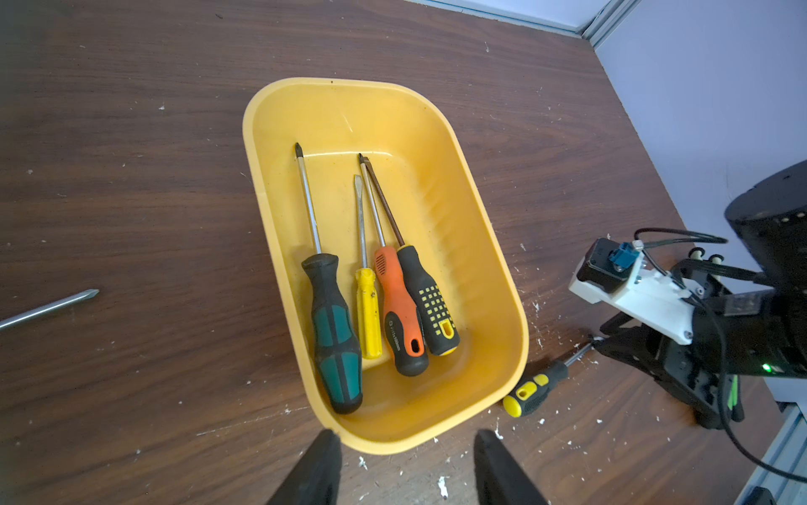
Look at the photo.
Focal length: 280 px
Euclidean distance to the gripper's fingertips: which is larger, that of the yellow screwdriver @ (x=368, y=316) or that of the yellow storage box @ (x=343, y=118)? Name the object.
yellow storage box
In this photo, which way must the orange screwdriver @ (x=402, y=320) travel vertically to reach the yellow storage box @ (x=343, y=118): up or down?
up
